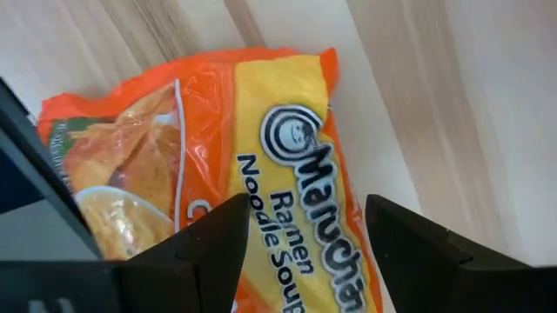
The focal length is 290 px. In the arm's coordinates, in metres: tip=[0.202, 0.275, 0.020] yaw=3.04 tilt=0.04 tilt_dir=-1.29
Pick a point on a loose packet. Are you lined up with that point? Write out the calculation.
Loose packet: at (260, 174)
Where the gripper would land: (307, 206)
Gap right in the picture: about -0.018 m
Gap up in the picture: about 0.015 m
Picture right, in the arm's axes = (cos(yaw), sin(yaw)) = (cos(3.04), sin(3.04)) = (-0.995, 0.101)
Picture up, in the arm's axes = (-sin(yaw), cos(yaw)) = (-0.101, -0.995)
Move = gap right * picture right + gap up * picture up = -0.018 * (-0.995, 0.101) + 0.015 * (-0.101, -0.995) = (0.016, -0.017) m
Target = tip + move = (0.202, 0.275) + (0.016, -0.017) = (0.218, 0.258) m
Distance to move = sqrt(0.016^2 + (-0.017)^2) = 0.023 m
Lined up (within 0.02 m)? 0.023 >= 0.02, so no
